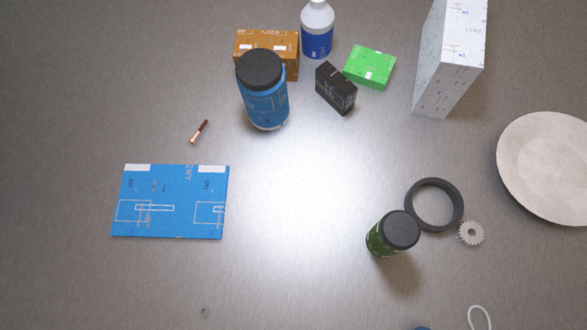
What's the camera depth reading for the box at [335, 88]? Answer in cm.
59.4 cm

What's the camera depth reading for the spot at pixel [206, 221]? Answer in cm.
58.3 cm

What's the camera depth reading for the gear at [474, 231]? Answer in cm.
55.4 cm

What's the camera depth reading for the spot at pixel [320, 25]? Answer in cm.
59.9 cm

What's the camera depth reading for the spot at pixel [202, 63]? Answer in cm.
71.1 cm

What's the camera depth reading for the spot at pixel [143, 184]? Answer in cm.
61.3 cm

